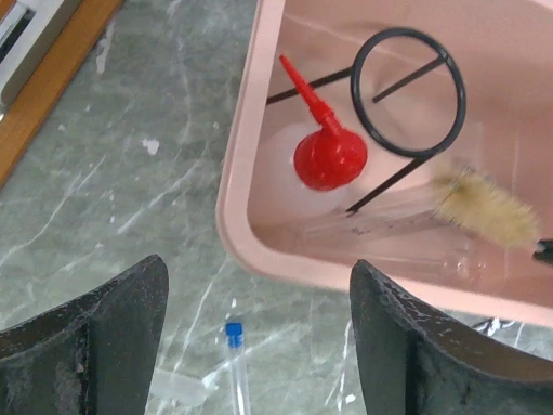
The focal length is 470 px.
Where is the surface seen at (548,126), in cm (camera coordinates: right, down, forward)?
(23.2, -6.9, 39.6)

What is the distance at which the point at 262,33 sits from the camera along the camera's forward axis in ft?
0.773

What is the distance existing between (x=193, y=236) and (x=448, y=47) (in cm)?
24.5

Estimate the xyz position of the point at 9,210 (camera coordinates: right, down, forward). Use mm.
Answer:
(-183, 2, 318)

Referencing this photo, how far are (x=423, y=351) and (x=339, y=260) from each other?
12.17 inches

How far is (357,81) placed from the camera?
27.0cm

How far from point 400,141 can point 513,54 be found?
0.113m

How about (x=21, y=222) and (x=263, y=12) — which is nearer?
(x=263, y=12)

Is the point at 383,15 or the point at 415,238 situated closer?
the point at 383,15

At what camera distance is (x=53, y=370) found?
0.240 feet

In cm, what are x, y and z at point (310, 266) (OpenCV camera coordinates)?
(1.7, 2.9, 23.0)

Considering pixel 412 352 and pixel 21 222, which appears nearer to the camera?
pixel 412 352

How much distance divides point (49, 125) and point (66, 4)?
82 mm

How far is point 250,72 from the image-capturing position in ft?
0.759

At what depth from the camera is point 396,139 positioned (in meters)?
0.424

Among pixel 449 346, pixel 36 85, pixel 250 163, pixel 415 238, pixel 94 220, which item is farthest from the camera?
pixel 415 238

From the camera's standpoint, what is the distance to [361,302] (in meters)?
0.126

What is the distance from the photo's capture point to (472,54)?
0.364 metres

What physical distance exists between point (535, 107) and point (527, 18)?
11.4cm

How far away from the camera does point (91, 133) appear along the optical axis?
341 millimetres

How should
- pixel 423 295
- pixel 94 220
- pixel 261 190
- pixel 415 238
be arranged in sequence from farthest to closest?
pixel 415 238 → pixel 94 220 → pixel 261 190 → pixel 423 295

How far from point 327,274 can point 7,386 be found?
0.183m

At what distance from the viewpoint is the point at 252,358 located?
363 millimetres
